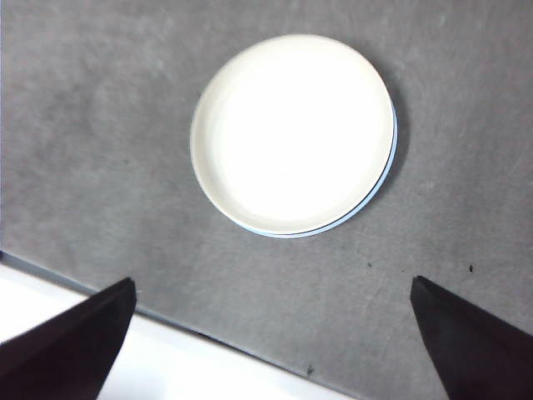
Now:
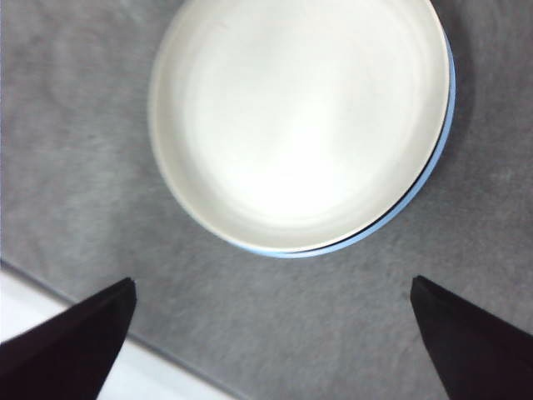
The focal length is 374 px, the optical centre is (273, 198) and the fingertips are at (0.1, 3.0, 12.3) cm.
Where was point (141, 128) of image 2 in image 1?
[171, 155]
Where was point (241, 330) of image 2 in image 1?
[250, 300]
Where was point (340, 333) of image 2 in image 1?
[325, 295]
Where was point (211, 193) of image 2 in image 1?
[232, 199]
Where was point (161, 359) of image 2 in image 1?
[181, 331]
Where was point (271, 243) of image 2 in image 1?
[277, 229]
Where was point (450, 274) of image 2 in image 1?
[399, 248]
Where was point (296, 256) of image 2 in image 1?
[295, 236]
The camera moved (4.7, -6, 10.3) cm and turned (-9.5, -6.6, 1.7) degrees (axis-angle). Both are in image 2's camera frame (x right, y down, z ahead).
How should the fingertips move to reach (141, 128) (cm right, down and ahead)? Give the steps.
Match in image 1: (171, 155)
Lens distortion: small
With the camera's turn undone = (171, 155) rotated by (9.5, 6.6, -1.7) degrees = (211, 95)
Parallax in x = 211 - 141 = 70 px
Pixels from centre = 211 - 273 = -62 px
Depth = (focal length × move right - pixels from centre × move ahead) / parallax = (374 × 4.7 - (-62) × 10.3) / 70 = (1757.8 - (-638.6)) / 70 = 2396.4 / 70 = 34.2 cm
Right of the camera = (x - centre x) × depth / focal length = (141 - 273) × 34.2 / 374 = -12.1 cm
Down from the camera = (y - centre y) × depth / focal length = (128 - 198) × 34.2 / 374 = -6.4 cm
Offset = (right, down, depth) - fingertips = (-12.1, -6.4, 34.2) - (0.1, 3.0, 12.3) = (-12.2, -9.4, 21.9) cm
Between the fingers? no
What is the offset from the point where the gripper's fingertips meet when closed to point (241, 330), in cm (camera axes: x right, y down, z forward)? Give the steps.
Match in image 1: (250, 300)
Lens distortion: small
With the camera's turn undone = (250, 300) rotated by (9.5, 6.6, -1.7) degrees = (295, 236)
Parallax in y = 236 - 330 = -94 px
Pixels from centre = 236 - 198 = 38 px
Depth = (focal length × move down - pixels from centre × move ahead) / parallax = (374 × (-6) - 38 × 10.3) / (-94) = (-2244 - 391.4) / (-94) = -2635.4 / (-94) = 28.0 cm
Right of the camera = (x - centre x) × depth / focal length = (241 - 273) × 28.0 / 374 = -2.4 cm
Down from the camera = (y - centre y) × depth / focal length = (330 - 198) × 28.0 / 374 = 9.9 cm
Offset = (right, down, depth) - fingertips = (-2.4, 9.9, 28.0) - (0.1, 3.0, 12.3) = (-2.5, 6.9, 15.7) cm
Between the fingers? no
